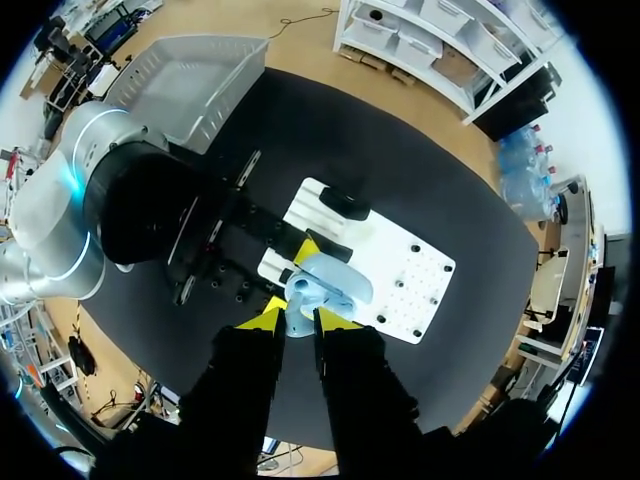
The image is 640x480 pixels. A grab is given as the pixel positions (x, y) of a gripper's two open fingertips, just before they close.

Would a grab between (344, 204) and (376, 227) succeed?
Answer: No

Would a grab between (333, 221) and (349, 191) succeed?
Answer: Yes

